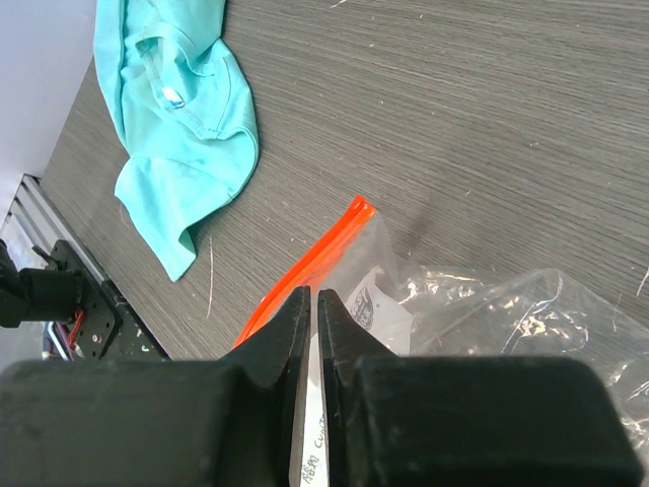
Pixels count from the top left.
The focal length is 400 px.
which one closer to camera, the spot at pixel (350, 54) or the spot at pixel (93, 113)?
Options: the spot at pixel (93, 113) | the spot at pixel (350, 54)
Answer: the spot at pixel (350, 54)
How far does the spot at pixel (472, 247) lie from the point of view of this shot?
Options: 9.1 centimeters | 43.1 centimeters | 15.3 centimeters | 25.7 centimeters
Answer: 25.7 centimeters
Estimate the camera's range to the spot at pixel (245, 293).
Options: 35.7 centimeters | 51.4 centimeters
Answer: 35.7 centimeters
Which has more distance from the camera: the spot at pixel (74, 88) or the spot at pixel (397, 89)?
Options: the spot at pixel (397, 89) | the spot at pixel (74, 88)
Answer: the spot at pixel (74, 88)
